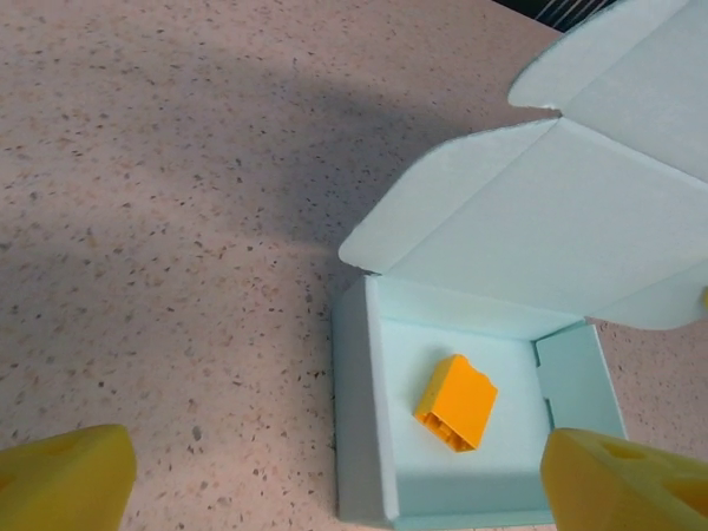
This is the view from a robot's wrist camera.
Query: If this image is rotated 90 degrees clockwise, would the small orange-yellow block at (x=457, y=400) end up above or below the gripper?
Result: Below
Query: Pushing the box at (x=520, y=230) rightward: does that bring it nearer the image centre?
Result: No
